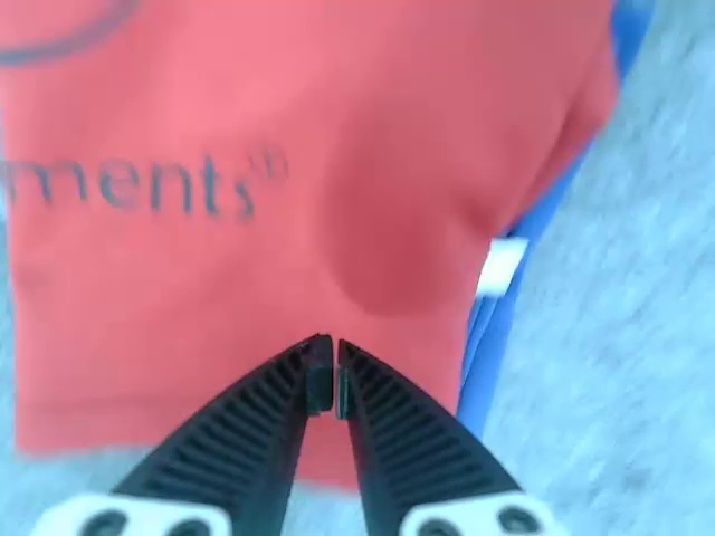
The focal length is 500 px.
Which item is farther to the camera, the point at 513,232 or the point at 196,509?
the point at 513,232

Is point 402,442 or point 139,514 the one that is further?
point 402,442

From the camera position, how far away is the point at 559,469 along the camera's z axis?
21.7cm

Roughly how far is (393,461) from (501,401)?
126mm

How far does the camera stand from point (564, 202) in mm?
175

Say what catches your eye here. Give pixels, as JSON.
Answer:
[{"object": "red shirt", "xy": [280, 168]}]

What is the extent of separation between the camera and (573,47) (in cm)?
14.6

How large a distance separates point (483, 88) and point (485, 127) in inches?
0.44

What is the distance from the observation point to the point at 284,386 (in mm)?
110

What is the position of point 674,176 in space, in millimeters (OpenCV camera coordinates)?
(103, -31, 170)

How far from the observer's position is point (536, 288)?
0.186 m

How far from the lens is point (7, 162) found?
5.82 inches

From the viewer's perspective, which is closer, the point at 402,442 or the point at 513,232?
the point at 402,442

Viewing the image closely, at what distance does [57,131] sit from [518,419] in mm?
193

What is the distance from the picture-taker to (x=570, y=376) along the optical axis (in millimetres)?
200

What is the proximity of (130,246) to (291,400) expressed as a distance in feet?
0.272

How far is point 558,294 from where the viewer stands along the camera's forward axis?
0.187m

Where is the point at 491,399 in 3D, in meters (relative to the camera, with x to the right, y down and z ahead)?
(0.049, 0.052, 0.203)
